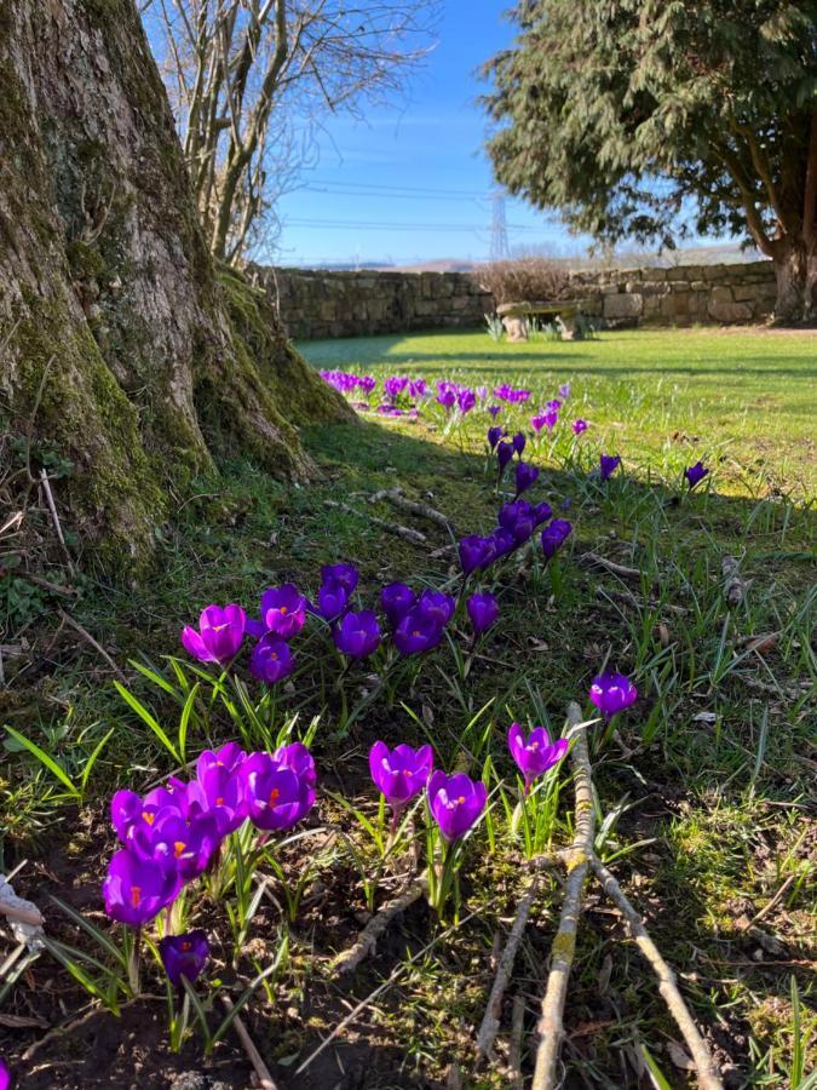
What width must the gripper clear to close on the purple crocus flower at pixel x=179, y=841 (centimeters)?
~4.9 centimeters
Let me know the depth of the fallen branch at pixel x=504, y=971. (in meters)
~0.619 meters
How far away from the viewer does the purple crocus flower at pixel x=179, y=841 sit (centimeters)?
~57.5 centimeters
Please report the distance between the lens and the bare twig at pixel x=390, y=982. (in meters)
~0.610 meters
